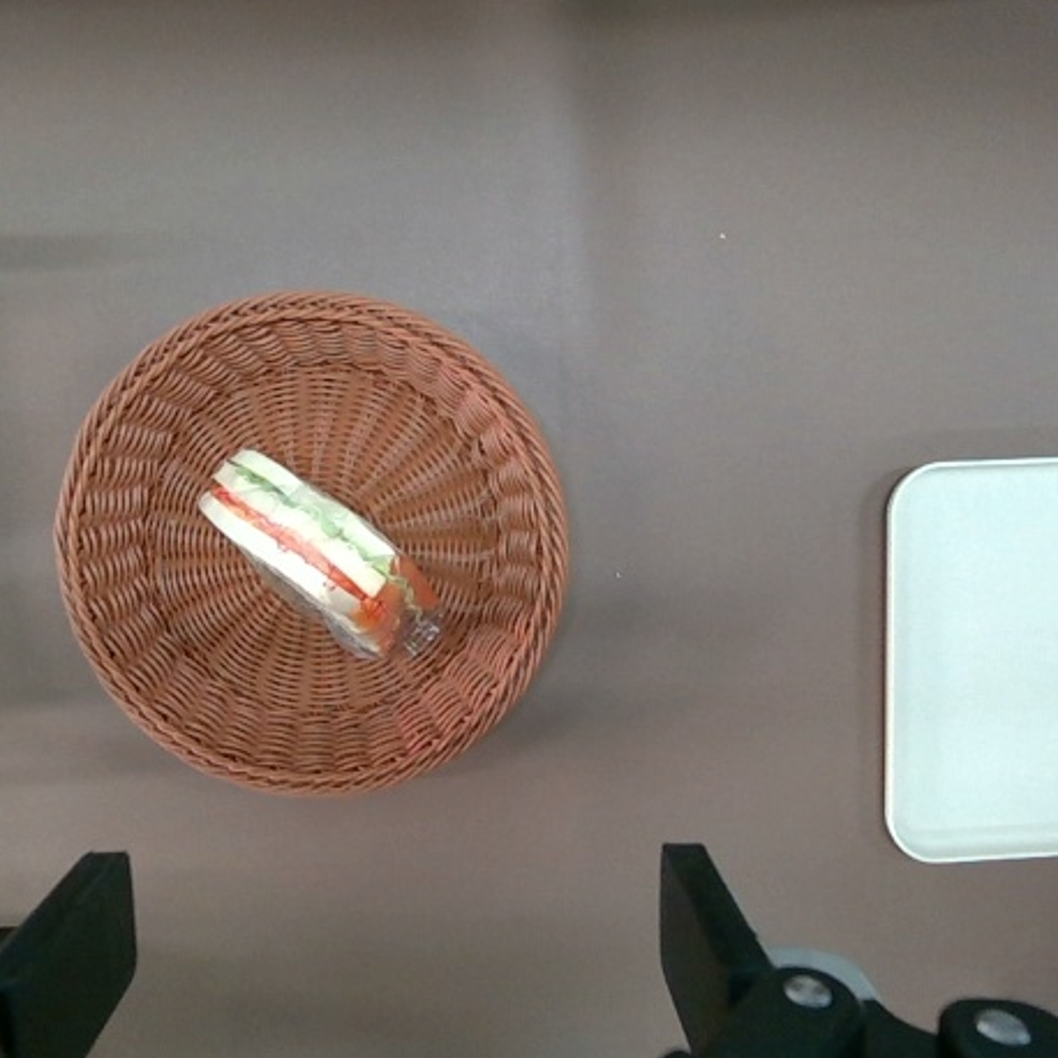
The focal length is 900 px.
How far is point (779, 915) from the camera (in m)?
0.598
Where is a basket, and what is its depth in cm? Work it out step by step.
Pixel: (162, 657)
Edge pixels: (56, 544), (567, 544)
Size in the image = 567 - 56 = 511 px
True size ~ 29.4 cm
Distance = focal length * true size / size in the image = 900 * 29.4 / 511 = 51.8 cm
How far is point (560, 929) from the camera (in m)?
0.596
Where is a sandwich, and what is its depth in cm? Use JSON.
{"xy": [315, 553], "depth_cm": 46.8}
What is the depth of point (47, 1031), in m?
0.115
